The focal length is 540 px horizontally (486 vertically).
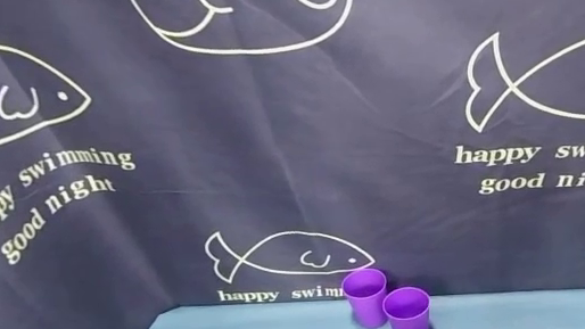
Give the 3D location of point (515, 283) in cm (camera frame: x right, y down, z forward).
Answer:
(31.7, 18.7, 71.3)

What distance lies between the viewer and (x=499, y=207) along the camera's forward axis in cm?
60.3

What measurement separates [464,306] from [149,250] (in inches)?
17.87

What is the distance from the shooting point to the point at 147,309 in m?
0.85

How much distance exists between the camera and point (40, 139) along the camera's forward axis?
2.377 feet

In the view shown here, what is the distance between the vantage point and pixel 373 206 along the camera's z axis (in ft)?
2.14

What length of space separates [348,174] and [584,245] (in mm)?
333

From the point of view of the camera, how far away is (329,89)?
0.56 m

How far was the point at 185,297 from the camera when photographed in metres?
0.87

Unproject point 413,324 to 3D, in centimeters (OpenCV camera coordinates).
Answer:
(15.2, 23.0, 66.7)

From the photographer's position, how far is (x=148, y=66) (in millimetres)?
610

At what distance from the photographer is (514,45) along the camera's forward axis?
1.574 ft

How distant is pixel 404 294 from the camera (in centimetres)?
66.7

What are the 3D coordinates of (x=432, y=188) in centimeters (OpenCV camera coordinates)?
(15.9, 2.8, 60.7)
